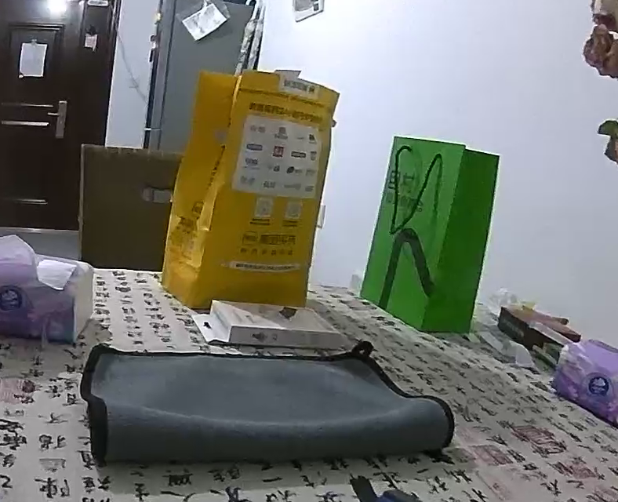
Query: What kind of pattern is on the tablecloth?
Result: The tablecloth has dark East Asian-style written characters on a pale background.
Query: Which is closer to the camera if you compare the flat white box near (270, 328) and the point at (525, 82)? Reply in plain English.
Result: For the flat white box near (270, 328) versus the point at (525, 82), closer to the camera is the flat white box near (270, 328).
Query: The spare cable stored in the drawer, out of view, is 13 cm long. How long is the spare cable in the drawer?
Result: The spare cable is 13 cm long.
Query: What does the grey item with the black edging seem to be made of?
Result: It seems to be made of soft fabric.
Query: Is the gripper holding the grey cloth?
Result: No, the grey cloth is lying on the table and nothing is gripping it.
